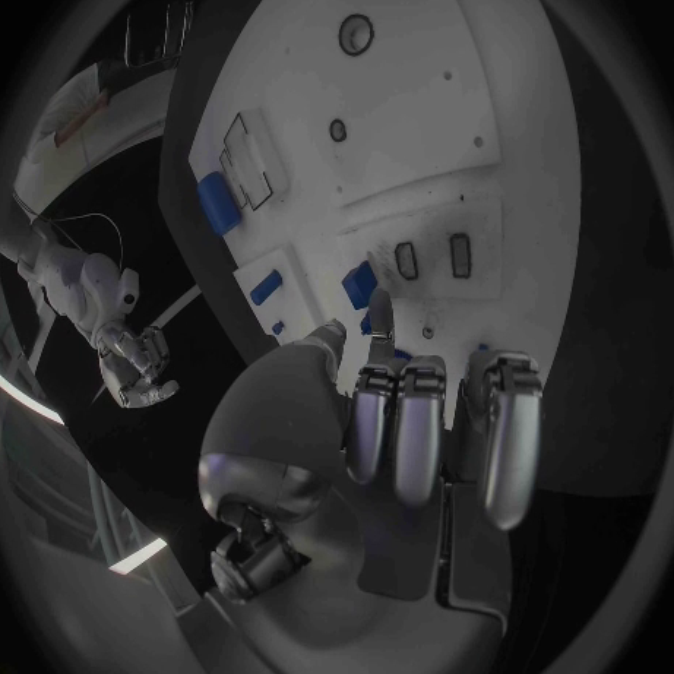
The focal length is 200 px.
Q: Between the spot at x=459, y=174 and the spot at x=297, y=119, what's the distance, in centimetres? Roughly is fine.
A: approx 12 cm
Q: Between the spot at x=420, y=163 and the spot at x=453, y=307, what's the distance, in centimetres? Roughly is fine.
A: approx 9 cm
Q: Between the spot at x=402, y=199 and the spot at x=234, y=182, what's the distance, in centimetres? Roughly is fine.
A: approx 18 cm
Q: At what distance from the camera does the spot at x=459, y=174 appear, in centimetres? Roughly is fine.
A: Roughly 8 cm.
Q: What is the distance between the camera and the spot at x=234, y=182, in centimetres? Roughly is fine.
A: Approximately 18 cm.
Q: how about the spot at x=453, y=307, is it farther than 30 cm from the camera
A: no
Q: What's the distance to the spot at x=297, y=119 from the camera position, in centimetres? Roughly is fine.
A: The camera is 11 cm from the spot at x=297, y=119.
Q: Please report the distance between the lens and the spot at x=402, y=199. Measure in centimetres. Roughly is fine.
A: 11 cm, roughly.
